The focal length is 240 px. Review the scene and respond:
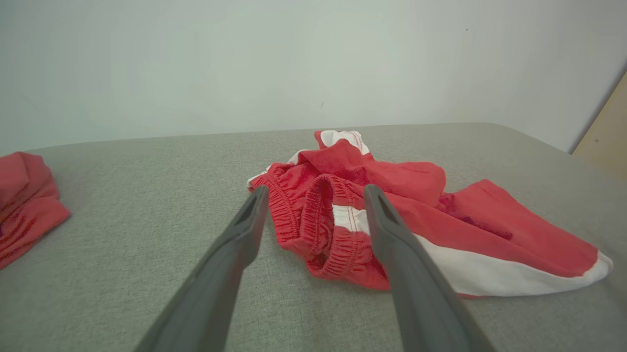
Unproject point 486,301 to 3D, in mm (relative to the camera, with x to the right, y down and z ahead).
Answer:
(135, 103, 178)

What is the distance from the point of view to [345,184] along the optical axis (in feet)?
0.60

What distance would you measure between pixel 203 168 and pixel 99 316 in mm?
169

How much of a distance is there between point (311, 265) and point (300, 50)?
1.560 feet

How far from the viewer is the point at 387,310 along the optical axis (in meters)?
0.17

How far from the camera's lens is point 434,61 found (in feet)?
2.05

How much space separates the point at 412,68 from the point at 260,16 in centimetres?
39.6

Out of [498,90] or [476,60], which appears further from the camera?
[498,90]

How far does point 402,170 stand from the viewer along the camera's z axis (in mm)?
219

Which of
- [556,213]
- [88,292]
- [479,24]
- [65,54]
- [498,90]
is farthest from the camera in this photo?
[498,90]

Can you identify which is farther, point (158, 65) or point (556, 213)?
point (158, 65)

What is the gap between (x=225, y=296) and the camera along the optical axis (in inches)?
2.55

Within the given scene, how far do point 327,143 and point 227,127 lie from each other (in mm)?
379

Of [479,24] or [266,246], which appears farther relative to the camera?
[479,24]

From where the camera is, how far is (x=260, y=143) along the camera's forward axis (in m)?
0.36

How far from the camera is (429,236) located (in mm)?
177

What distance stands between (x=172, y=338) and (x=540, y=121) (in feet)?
4.08

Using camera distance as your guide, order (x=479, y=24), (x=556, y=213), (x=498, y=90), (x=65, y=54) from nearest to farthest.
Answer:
1. (x=556, y=213)
2. (x=65, y=54)
3. (x=479, y=24)
4. (x=498, y=90)

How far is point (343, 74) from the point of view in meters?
0.57

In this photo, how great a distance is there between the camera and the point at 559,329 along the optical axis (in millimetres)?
166

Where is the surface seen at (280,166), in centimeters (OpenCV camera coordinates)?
(-3.0, -0.2, 22.3)

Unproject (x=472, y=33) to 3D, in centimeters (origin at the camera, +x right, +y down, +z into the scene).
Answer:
(42.6, -36.5, 61.4)

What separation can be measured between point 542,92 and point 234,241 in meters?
1.15
